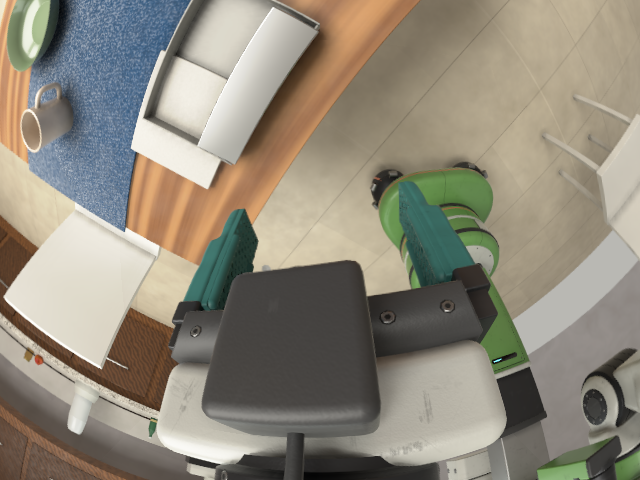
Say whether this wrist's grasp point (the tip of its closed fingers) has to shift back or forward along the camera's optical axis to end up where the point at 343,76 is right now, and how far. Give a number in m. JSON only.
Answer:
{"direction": "forward", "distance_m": 0.124}

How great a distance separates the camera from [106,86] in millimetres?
249

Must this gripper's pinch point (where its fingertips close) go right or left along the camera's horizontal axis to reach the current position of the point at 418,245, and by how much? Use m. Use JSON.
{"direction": "right", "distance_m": 0.046}

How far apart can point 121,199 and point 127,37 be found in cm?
29.8

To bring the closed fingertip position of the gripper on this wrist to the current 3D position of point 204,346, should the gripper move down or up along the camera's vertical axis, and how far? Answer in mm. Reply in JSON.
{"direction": "down", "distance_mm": 50}

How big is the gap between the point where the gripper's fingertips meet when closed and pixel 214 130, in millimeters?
219

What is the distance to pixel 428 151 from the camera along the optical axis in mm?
1071

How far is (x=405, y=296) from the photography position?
71 millimetres

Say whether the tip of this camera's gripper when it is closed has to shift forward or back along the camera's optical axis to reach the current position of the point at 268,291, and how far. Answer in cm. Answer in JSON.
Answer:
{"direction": "back", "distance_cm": 10.4}

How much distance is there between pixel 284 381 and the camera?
0.037 m

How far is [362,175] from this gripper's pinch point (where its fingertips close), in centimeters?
106.4

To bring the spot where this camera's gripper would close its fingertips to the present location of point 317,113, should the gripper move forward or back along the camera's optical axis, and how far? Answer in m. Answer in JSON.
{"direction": "forward", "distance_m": 0.158}

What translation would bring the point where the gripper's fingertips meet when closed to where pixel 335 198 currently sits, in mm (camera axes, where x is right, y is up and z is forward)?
(74, 188, 1087)

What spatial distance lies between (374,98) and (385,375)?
3.589 feet

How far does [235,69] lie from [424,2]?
994 millimetres

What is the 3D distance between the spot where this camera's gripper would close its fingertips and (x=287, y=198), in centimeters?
111.5

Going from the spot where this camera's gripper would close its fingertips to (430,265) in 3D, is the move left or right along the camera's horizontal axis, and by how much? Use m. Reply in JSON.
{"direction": "right", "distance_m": 0.042}

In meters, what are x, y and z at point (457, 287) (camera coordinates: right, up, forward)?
(0.041, -0.014, 0.068)

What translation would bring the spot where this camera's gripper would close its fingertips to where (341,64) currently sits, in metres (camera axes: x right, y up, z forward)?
(0.025, 0.207, 0.114)

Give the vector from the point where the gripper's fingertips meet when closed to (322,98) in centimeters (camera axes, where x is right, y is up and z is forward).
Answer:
(0.1, 17.1, 14.4)
